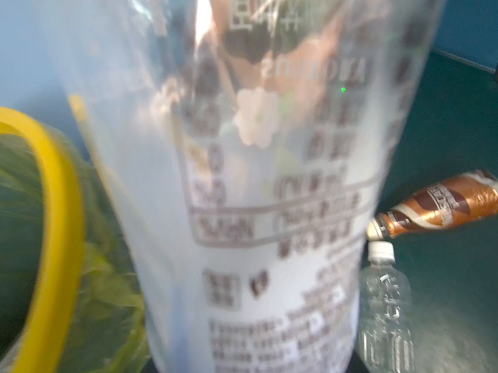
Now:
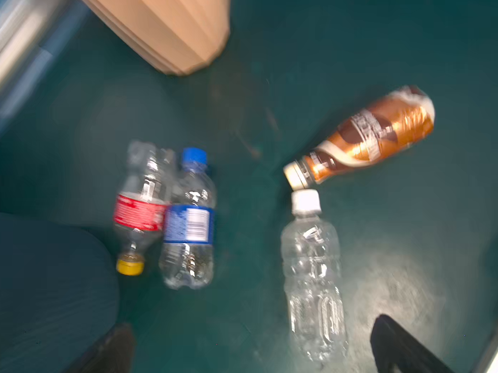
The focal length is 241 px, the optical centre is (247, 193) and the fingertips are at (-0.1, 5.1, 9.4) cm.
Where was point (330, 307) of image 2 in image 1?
[402, 346]
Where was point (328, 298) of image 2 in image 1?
[401, 337]
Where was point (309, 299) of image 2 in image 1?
[383, 334]
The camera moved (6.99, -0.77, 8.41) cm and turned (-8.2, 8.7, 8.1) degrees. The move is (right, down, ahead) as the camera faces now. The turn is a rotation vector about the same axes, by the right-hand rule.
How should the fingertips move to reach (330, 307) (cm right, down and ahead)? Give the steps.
Same point in image 1: (402, 346)
Lens distortion: small, but non-square pixels can throw off triangulation
Depth ~ 23.5 cm
Right of the camera ~ 8.0 cm
Down from the camera ~ 10.3 cm
From the fingertips = (right, down, depth) - fingertips = (8.0, 10.3, 23.5) - (-0.1, 5.1, 9.4) = (8.1, 5.2, 14.1) cm
If I closed now, would that point be between the fingertips? no
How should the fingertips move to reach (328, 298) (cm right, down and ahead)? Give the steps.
Same point in image 1: (401, 337)
Lens distortion: small
With the camera's turn undone = (401, 337) rotated by (8.2, -8.7, -8.1) degrees = (360, 268)
Parallax in x = 360 - 328 = 32 px
Pixels from centre = 360 - 247 = 113 px
Depth = (focal length * move right - pixels from centre * move ahead) / parallax = (241 * 6.99 - 113 * 8.41) / 32 = (1684.59 - 950.33) / 32 = 734.26 / 32 = 22.9 cm
Right of the camera ~ 7.7 cm
Down from the camera ~ 9.2 cm
From the fingertips = (right, down, depth) - fingertips = (7.7, 9.2, 22.9) - (-0.1, 5.1, 9.4) = (7.8, 4.1, 13.5) cm
If I closed now, would that point be between the fingertips? no
